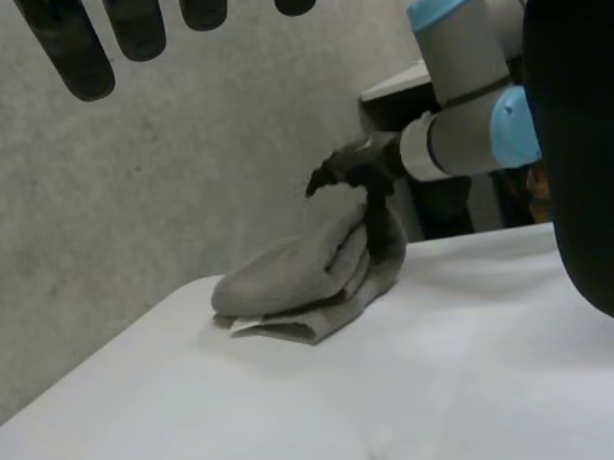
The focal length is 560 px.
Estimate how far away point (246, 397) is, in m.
0.525
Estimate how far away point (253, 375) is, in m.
0.563
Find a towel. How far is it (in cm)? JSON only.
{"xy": [302, 290], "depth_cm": 60.6}
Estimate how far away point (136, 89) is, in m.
0.940
